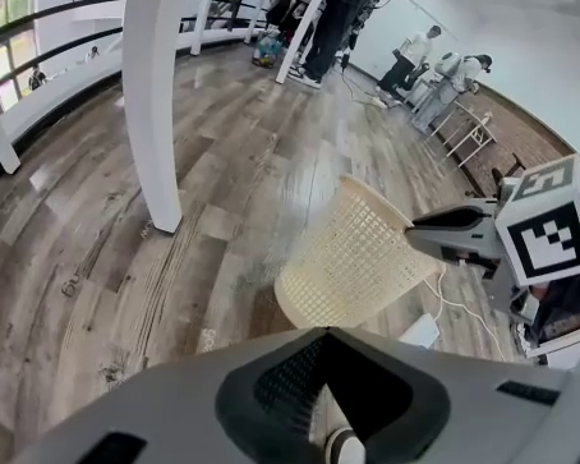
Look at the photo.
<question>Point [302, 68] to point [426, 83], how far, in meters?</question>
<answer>Around 3.798 m</answer>
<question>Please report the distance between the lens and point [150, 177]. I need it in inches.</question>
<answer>Around 12.2 in</answer>
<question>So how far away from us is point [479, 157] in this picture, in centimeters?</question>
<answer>Around 205.5 cm</answer>
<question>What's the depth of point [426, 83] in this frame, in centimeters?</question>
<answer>Around 305.2 cm</answer>
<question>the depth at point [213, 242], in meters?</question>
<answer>Around 0.488 m</answer>
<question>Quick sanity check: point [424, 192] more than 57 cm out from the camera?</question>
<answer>Yes</answer>
